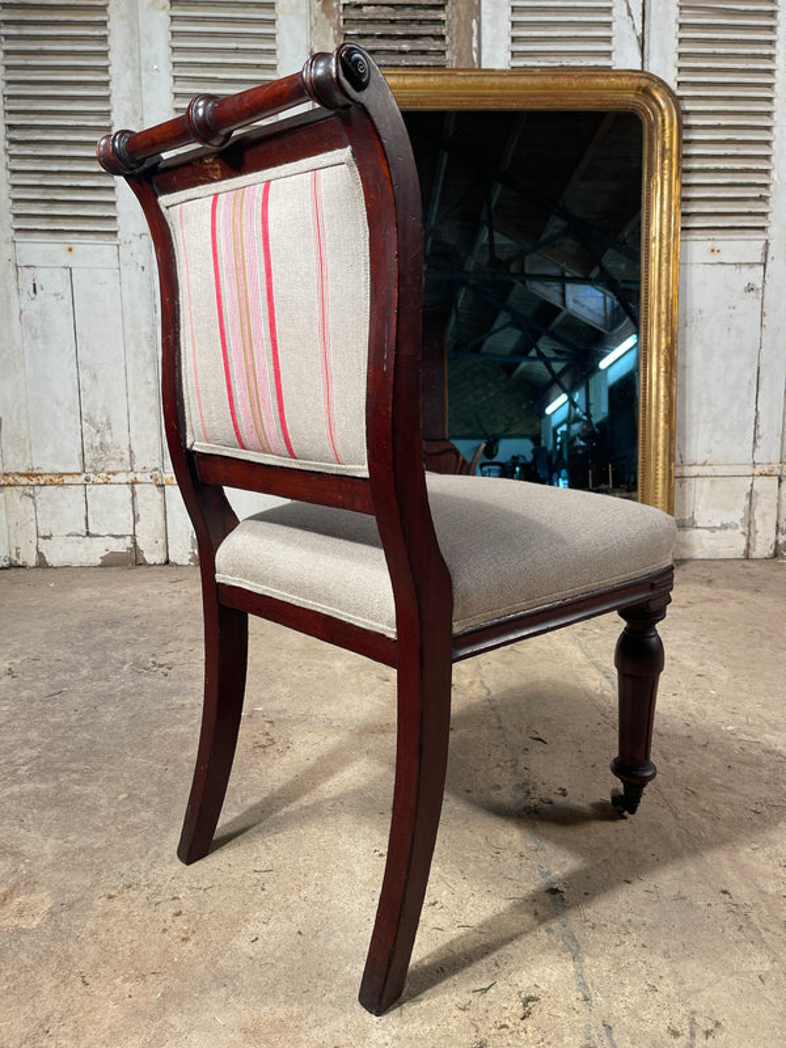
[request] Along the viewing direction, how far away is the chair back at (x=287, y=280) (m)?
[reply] Looking through the camera, the chair back at (x=287, y=280) is about 1.26 meters away.
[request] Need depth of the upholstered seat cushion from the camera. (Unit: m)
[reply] From the viewpoint of this photo, the upholstered seat cushion is 1.31 meters away.
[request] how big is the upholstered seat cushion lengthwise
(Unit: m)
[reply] Tip to tip, the upholstered seat cushion measures about 0.51 meters.
